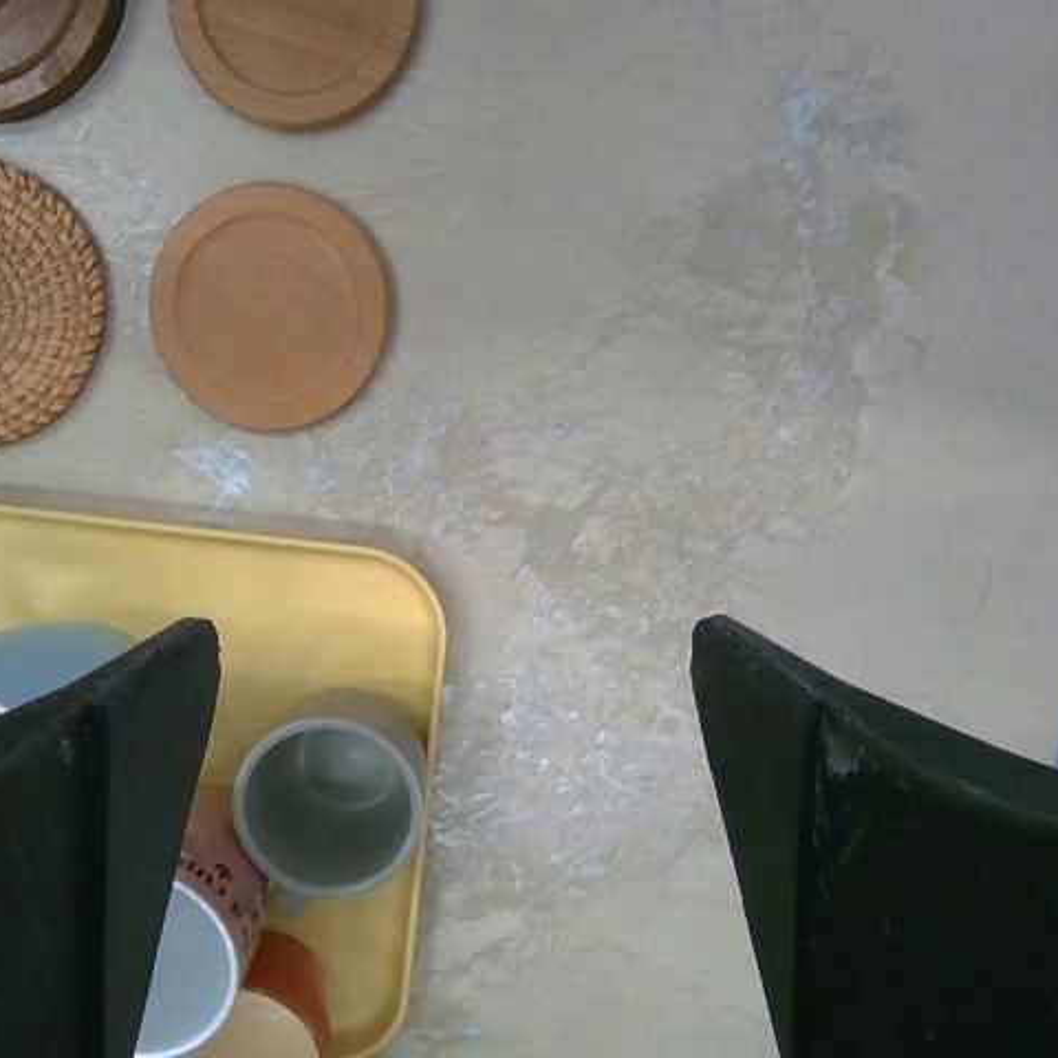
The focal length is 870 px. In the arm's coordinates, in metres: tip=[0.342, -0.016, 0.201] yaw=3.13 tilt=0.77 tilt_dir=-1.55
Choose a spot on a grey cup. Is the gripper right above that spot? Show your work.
Grey cup: pixel (329, 792)
Going straight down, the gripper lands at: (473, 522)
Gap right in the image: about -0.058 m
Gap up in the image: about -0.109 m
Image right, in the arm's axes = (cos(yaw), sin(yaw)) = (cos(3.13), sin(3.13)) = (-1.000, 0.012)
Image up, in the arm's axes = (-sin(yaw), cos(yaw)) = (-0.012, -1.000)
Move = gap right * image right + gap up * image up = -0.058 * (-1.000, 0.012) + (-0.109) * (-0.012, -1.000) = (0.059, 0.108) m
Goal = tip + move = (0.342, -0.016) + (0.059, 0.108) = (0.401, 0.092) m
Length of the move = sqrt(0.059^2 + 0.108^2) = 0.123 m
Lined up (within 0.02 m)? 0.123 >= 0.02, so no
